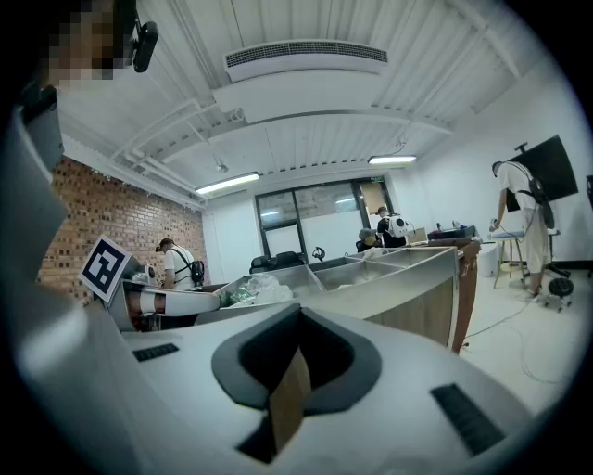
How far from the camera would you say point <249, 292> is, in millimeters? 526
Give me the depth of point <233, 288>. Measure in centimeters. 52.6
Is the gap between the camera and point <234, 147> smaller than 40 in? no
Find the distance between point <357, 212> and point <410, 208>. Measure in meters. 1.339
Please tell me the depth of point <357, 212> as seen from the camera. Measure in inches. 128.3
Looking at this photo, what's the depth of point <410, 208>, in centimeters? 280.8
